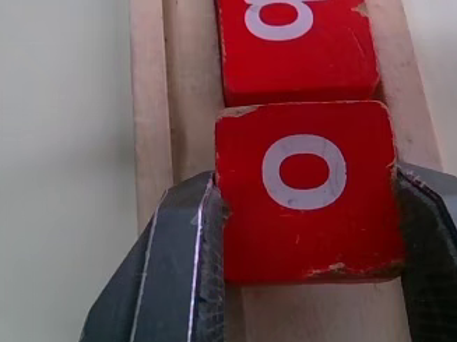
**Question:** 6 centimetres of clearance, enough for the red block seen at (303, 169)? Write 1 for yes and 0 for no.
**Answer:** 1

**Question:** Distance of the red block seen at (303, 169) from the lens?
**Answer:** Approximately 0.094 metres.

